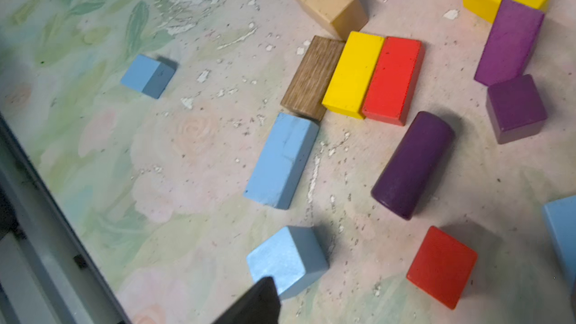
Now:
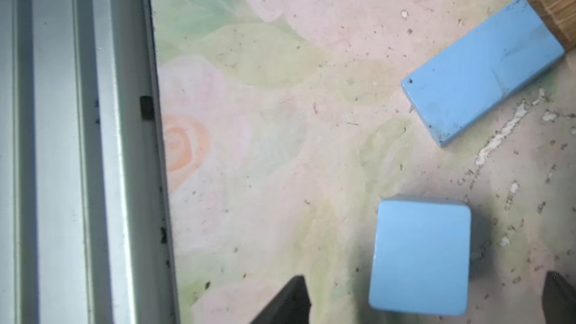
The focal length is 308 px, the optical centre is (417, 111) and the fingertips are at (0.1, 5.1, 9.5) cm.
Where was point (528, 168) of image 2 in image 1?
[334, 184]
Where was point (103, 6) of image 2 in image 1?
[66, 288]
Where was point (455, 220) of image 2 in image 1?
[283, 235]
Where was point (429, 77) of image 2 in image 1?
[254, 182]
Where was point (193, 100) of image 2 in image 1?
[144, 296]
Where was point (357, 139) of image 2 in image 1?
[244, 240]
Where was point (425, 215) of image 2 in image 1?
[269, 244]
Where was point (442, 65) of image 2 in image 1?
[258, 171]
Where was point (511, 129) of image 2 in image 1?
[317, 172]
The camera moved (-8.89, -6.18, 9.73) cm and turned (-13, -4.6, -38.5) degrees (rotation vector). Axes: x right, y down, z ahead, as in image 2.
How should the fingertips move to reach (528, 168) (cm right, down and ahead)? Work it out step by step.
Same point in image 1: (334, 184)
Lens distortion: small
Without the rotation = (334, 184) rotated by (13, 4.6, 38.5) degrees = (355, 60)
Disparity in x = 355 - 528 = -173 px
Pixels from centre = 355 - 417 = -62 px
Depth = (focal length * move right - pixels from centre * move ahead) / disparity = (308 * (-8.89) - (-62) * 9.73) / (-173) = (-2738.12 - (-603.26)) / (-173) = -2134.86 / (-173) = 12.3 cm
Right of the camera ~ 4.4 cm
Down from the camera ~ 2.1 cm
From the fingertips = (right, down, depth) - fingertips = (4.4, 2.1, 12.3) - (0.1, 5.1, 9.5) = (4.3, -3.0, 2.8) cm
Between the fingers? no
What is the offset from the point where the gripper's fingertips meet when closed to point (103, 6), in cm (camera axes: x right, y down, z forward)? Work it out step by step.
Same point in image 1: (66, 288)
Lens distortion: small, but non-square pixels can throw off triangulation
Depth by eye ~ 14.9 cm
Right of the camera ~ -15.3 cm
Down from the camera ~ -4.8 cm
From the fingertips = (right, down, depth) - fingertips = (-15.3, -4.8, 14.9) - (0.1, 5.1, 9.5) = (-15.4, -9.9, 5.4) cm
Between the fingers? no
